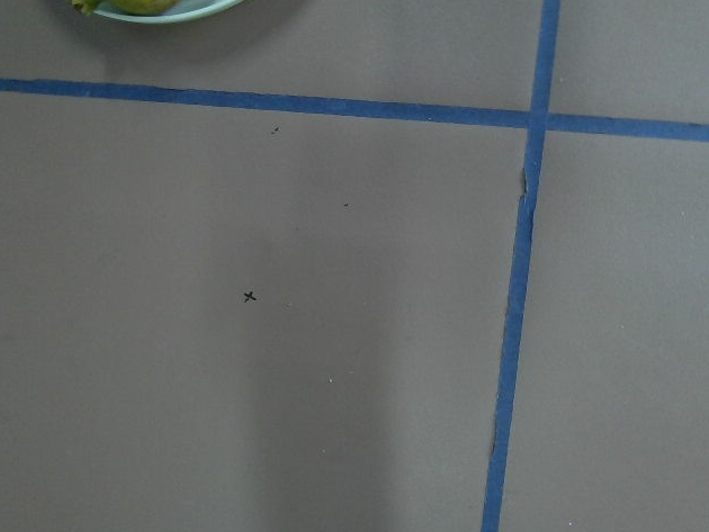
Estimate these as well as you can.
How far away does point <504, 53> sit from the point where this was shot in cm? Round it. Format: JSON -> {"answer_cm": 31}
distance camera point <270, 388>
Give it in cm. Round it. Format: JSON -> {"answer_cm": 34}
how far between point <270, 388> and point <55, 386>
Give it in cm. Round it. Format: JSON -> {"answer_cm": 15}
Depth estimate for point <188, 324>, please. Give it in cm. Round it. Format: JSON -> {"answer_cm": 34}
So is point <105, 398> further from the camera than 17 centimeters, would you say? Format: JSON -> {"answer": true}
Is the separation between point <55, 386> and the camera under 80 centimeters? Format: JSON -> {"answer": true}
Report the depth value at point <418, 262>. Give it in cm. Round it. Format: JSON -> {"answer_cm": 32}
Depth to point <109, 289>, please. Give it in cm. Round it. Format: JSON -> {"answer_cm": 35}
